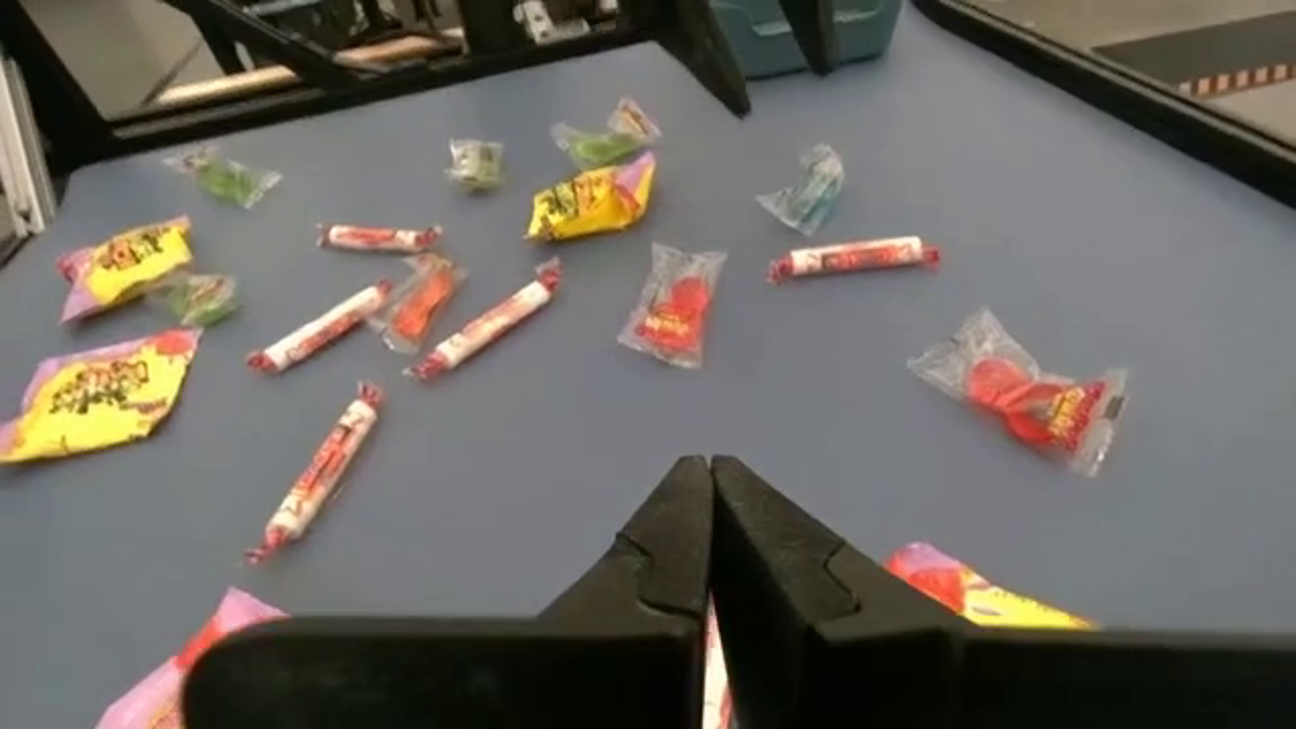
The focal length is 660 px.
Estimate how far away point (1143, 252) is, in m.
0.31
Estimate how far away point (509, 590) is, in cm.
22.3
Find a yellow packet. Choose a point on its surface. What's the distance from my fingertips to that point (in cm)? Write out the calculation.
Where the fingertips would meet: pixel (715, 478), depth ≈ 10.9 cm
Yellow packet: pixel (596, 203), depth ≈ 36.5 cm
Forward = object depth − fingertip depth = 36.5 − 10.9 = 25.6 cm
Right of the fingertips ≈ -4.2 cm
Down from the fingertips ≈ -10.9 cm
Straight-line distance = √(forward² + right² + down²) = √(25.6² + (-4.2)² + (-10.9)²) = 28.1 cm
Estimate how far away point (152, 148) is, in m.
0.56
